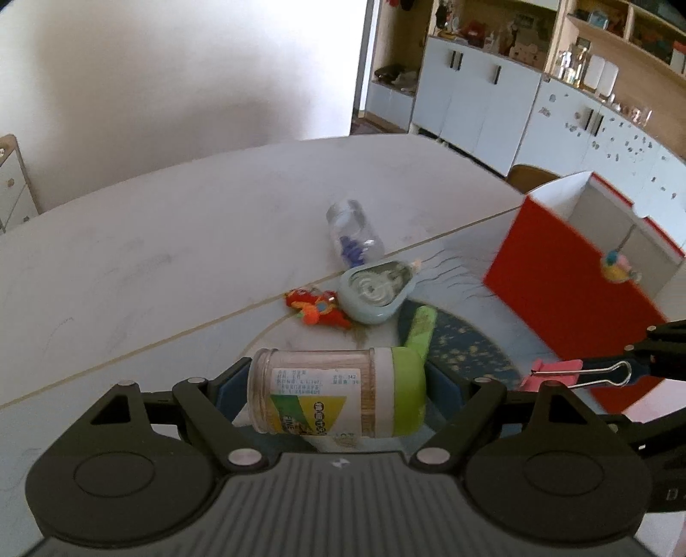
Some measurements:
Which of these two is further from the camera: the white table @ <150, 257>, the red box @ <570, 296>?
white table
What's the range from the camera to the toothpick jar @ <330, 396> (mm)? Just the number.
126
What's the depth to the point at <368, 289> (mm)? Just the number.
252
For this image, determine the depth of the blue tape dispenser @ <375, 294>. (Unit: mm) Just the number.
250
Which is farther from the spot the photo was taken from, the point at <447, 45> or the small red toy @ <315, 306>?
point at <447, 45>
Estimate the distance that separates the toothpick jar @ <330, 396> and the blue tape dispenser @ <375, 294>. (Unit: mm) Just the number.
134
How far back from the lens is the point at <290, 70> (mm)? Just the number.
894
